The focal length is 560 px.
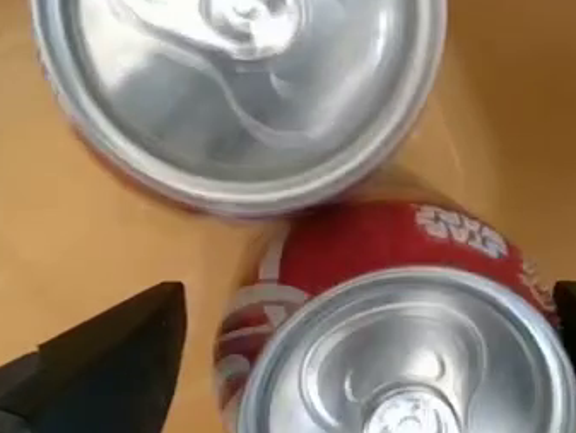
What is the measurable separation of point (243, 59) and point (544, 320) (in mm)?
60

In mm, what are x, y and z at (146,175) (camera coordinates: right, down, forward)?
(-20, -6, 78)

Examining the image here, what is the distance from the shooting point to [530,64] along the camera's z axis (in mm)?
153

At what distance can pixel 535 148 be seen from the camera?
17.0 cm

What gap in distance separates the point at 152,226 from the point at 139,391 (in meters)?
0.119

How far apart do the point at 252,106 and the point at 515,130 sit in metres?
0.127

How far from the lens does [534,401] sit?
8.8 centimetres

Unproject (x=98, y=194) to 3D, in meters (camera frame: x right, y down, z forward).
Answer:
(-0.066, -0.008, 0.196)

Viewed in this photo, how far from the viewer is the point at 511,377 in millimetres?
87

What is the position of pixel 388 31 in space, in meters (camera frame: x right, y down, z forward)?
(0.014, -0.026, 0.076)

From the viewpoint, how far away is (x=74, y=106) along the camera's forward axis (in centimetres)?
7.5

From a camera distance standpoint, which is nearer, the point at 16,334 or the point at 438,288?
the point at 438,288

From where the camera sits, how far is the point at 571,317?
0.093m

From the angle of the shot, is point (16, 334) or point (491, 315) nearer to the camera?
point (491, 315)

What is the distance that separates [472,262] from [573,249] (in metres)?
0.095

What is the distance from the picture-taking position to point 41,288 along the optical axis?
0.658ft

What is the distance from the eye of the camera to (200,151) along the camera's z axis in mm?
78

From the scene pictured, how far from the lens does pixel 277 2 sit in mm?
74

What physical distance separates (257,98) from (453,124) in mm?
137

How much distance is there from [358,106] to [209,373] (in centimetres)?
15.9
